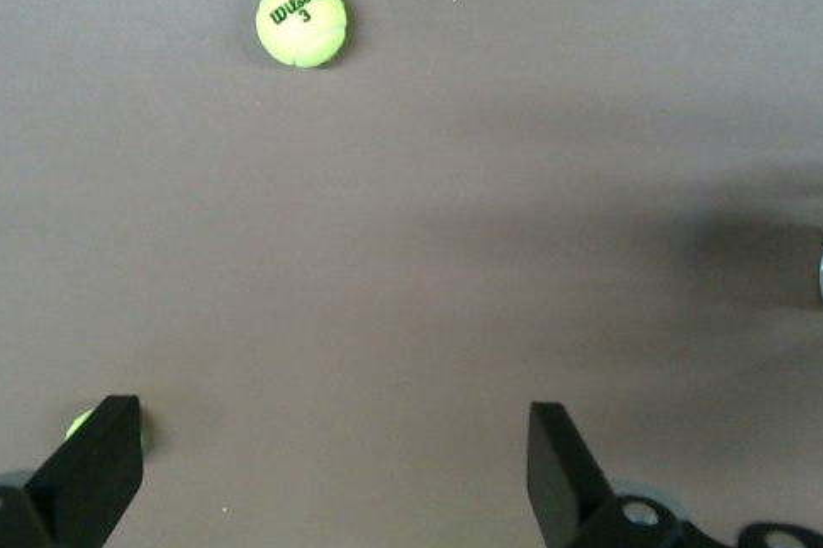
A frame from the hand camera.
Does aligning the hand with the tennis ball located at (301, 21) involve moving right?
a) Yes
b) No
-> b)
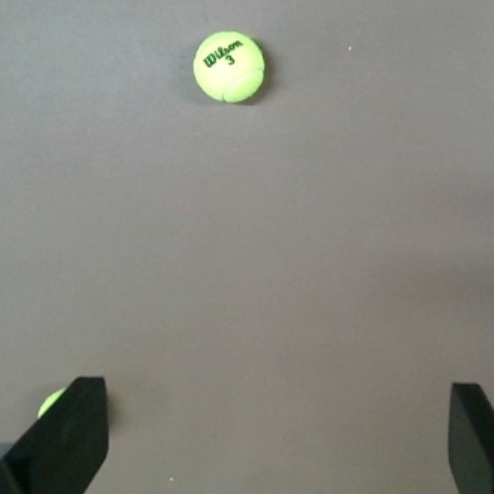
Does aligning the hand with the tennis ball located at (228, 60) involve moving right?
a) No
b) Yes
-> a)
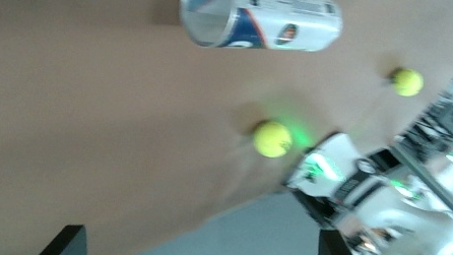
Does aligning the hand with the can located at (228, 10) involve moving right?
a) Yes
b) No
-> a)
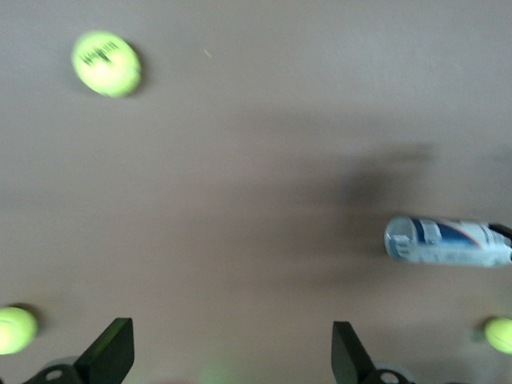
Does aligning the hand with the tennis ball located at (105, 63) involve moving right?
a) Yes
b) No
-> b)
